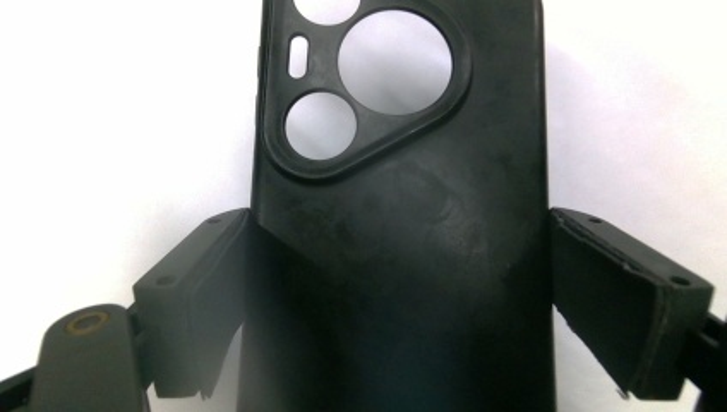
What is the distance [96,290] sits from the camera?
12.5cm

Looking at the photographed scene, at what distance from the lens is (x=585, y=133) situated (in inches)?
5.50

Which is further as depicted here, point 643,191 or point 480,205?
point 643,191

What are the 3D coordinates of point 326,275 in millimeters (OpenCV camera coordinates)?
(-8, 15, 78)

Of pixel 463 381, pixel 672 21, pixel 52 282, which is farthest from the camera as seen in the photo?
pixel 672 21

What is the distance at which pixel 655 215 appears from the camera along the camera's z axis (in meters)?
0.13

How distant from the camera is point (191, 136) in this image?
0.459 ft

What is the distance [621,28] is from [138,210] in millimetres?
202

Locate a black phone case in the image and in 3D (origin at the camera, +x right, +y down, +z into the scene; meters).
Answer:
(403, 213), at (0.009, 0.002, 0.079)

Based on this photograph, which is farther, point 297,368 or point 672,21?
point 672,21

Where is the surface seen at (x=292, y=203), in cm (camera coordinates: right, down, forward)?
(-1.5, 0.0, 8.0)

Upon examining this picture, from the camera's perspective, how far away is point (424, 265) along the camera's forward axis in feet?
0.25

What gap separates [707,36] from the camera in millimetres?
150

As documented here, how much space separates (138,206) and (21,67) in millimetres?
80

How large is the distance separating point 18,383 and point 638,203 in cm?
17.1

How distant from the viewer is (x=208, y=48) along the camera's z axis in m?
0.15

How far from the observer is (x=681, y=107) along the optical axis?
0.466 ft

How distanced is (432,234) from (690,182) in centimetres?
11.9
